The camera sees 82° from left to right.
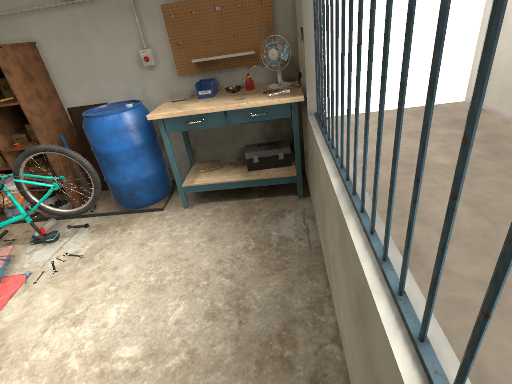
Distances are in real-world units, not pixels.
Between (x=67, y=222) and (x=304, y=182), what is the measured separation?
230.6 cm

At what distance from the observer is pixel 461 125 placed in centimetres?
356.8

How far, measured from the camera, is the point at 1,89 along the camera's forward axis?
2.628 metres

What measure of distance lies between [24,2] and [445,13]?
3283mm

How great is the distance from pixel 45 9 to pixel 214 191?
2.100 meters

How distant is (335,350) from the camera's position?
140.2 centimetres

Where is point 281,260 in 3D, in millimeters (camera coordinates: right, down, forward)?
(171, 460, 1977)

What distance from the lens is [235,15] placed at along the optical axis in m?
2.408

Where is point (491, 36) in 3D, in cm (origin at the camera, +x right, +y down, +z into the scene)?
(26.8, -17.7, 33.5)

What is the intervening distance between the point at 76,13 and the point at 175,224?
6.444 feet

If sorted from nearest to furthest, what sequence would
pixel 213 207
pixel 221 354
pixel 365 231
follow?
pixel 365 231
pixel 221 354
pixel 213 207

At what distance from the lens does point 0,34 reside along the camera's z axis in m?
2.593

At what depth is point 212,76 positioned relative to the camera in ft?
8.779

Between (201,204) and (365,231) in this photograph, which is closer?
(365,231)

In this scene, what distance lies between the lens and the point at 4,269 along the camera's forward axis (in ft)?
7.465

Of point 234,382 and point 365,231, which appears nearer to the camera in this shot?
point 365,231

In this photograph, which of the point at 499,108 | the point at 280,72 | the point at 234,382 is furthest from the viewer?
the point at 499,108

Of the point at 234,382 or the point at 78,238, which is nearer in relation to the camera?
the point at 234,382

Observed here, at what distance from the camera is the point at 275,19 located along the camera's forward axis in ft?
7.963

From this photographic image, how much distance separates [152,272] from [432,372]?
1.834 m

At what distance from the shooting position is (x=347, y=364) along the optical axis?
4.310ft

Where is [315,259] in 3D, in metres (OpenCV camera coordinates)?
(0.393, 0.446, 1.943)

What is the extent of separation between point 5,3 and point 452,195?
3520 mm
